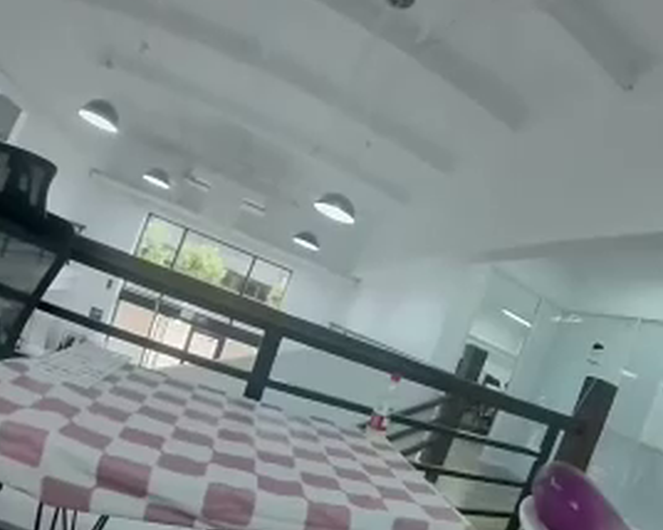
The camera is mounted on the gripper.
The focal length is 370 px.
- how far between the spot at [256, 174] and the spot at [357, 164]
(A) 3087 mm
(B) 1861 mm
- (B)
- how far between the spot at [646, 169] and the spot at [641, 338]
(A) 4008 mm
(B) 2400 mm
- (B)
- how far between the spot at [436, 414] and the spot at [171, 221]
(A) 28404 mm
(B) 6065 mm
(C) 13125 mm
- (B)
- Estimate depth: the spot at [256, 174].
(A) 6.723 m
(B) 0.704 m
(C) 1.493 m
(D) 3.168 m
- (A)
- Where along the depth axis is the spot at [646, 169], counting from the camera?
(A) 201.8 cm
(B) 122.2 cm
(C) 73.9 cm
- (A)
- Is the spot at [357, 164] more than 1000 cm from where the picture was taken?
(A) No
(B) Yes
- (A)
